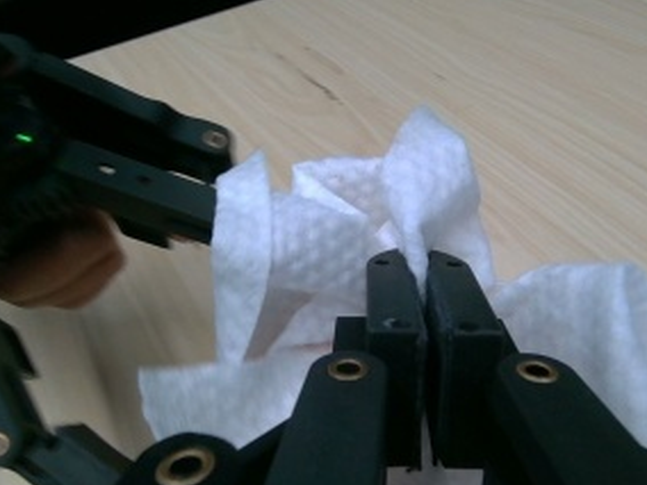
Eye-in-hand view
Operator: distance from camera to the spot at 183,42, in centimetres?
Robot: 45.3 cm
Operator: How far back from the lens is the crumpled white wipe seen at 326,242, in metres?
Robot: 0.110 m
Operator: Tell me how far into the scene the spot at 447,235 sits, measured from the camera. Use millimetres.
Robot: 125 mm
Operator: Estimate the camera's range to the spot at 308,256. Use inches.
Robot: 4.3 in
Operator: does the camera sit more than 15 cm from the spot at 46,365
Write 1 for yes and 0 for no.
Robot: 1
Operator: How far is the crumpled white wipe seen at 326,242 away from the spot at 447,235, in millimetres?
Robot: 34 mm
